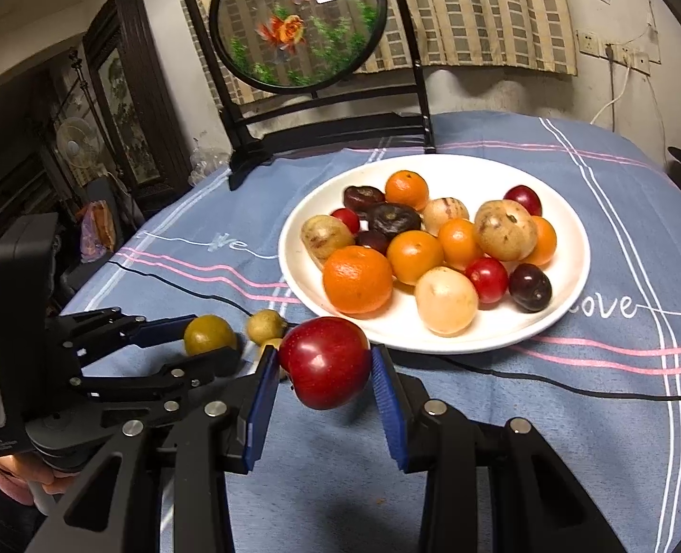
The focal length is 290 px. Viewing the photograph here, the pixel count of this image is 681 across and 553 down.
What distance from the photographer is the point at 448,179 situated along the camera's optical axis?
289mm

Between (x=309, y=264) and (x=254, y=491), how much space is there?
6.64 inches

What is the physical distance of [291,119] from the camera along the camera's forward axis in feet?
3.687

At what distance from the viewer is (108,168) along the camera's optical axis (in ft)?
4.834

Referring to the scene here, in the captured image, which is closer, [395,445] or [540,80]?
[395,445]

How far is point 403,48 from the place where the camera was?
27.20 inches

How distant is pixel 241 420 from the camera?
0.071 meters

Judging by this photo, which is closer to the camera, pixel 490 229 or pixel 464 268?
pixel 490 229

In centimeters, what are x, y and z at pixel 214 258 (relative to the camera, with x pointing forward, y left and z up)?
(30.3, 14.0, 2.0)

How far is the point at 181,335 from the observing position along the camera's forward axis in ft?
0.632

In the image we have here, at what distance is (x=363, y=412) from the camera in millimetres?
152

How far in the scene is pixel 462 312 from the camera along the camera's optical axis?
15.2 centimetres

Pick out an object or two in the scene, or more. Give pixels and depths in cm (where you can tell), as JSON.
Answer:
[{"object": "white plate", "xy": [426, 346], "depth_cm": 13.7}, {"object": "dark red fruit", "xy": [322, 360], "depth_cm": 11.1}, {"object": "pink sleeve", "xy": [16, 491]}]

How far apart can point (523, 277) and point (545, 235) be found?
0.046 metres

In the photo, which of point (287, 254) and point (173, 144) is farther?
point (173, 144)

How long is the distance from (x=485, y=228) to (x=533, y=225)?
0.112 feet

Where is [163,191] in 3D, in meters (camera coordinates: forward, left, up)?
(1.398, 1.008, 0.493)

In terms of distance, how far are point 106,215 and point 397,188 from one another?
1.971 metres
